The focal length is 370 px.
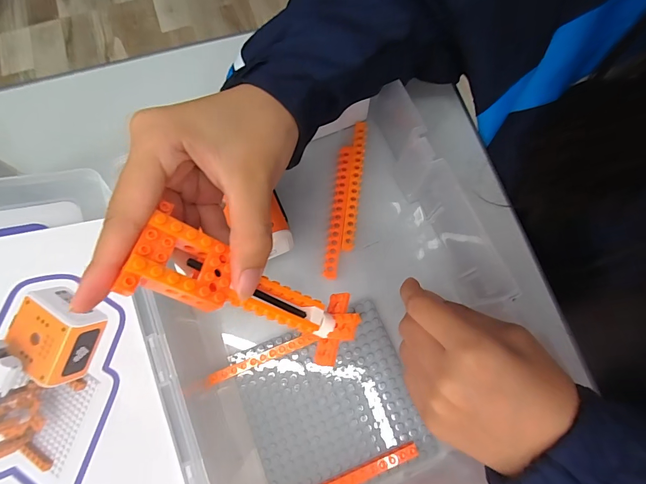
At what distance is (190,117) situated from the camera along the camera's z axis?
18.1cm

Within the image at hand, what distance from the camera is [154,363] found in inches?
9.36

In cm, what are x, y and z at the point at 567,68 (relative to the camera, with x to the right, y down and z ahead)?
(16.9, -12.0, 25.4)

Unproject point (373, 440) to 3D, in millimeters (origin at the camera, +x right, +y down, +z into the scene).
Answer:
(38, 151, 279)

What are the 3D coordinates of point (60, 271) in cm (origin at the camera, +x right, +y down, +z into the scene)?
(-17.5, 2.0, 24.5)

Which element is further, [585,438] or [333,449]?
[333,449]

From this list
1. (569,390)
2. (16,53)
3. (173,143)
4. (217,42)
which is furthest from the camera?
(16,53)

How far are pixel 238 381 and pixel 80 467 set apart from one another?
4.25 inches

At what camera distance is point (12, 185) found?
0.258m

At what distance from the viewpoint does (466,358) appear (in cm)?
19.1

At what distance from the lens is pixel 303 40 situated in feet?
0.747

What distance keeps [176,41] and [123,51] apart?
167 millimetres

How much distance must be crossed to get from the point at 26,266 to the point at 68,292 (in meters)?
0.030

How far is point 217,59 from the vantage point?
412 mm

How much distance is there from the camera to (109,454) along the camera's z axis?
215 millimetres

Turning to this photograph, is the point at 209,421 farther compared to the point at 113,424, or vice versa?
the point at 209,421

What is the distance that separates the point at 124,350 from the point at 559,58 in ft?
1.151

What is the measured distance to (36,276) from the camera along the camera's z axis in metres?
0.238

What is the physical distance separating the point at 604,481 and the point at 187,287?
8.68 inches

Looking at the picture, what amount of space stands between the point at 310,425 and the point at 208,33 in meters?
1.258

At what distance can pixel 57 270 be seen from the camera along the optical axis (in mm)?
244

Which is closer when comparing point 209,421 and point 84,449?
point 84,449

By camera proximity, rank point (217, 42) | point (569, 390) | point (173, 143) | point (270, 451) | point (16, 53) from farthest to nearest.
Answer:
1. point (16, 53)
2. point (217, 42)
3. point (270, 451)
4. point (569, 390)
5. point (173, 143)
